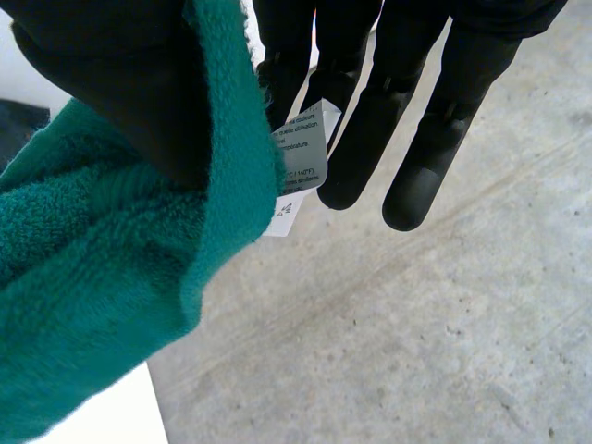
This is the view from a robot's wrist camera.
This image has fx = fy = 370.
Find the distance between point [338, 310] and the camera. I need it in cm. Digits only.
72.1
Which is at a greater distance from the camera, point [505, 101] or point [320, 359]?
point [505, 101]
Point [320, 359] is how far from point [338, 310] in cm? Digits only.
9.8
Would point [530, 266] be farther from the viewpoint than point [268, 276]? Reply YES or NO.
NO
From the camera's point of view, is point [419, 297] more than 40 centimetres away? Reply YES or NO.
YES
Depth reading at point [580, 90] in cm? Digits only.
77.6
